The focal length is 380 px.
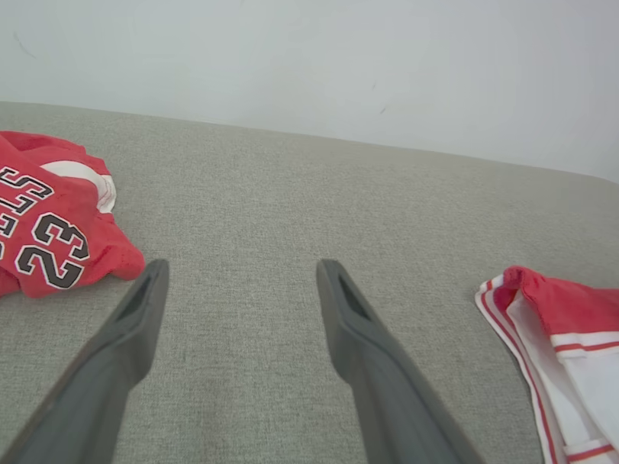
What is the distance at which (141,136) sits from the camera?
0.357 metres

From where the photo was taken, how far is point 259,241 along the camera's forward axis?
273 mm

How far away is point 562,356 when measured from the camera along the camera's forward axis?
0.251 metres

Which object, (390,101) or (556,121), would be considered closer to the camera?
(390,101)

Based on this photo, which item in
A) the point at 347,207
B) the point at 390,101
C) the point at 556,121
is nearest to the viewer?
the point at 347,207

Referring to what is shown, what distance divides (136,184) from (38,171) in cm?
11.8

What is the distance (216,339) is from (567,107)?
0.807 metres

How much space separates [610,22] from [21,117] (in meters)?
0.877

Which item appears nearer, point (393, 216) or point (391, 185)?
point (393, 216)

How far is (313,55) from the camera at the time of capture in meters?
0.580

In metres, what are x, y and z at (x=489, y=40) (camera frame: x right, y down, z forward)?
(0.279, -0.303, 0.638)

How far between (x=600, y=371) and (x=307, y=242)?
7.76 inches

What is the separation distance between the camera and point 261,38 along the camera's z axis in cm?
54.5

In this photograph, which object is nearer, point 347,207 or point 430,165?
point 347,207

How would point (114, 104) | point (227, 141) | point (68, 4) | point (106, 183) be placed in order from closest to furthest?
point (106, 183) → point (227, 141) → point (68, 4) → point (114, 104)

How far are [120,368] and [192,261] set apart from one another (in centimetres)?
17.5

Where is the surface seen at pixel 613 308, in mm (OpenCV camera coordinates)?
(207, 53, 292)

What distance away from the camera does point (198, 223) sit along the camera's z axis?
0.268 metres

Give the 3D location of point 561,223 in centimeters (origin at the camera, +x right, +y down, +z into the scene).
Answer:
(25.7, -0.8, 43.4)

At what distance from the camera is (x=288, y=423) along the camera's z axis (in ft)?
0.627

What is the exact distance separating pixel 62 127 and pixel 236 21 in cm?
30.5

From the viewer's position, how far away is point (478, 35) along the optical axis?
628mm

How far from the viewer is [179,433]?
0.171 m
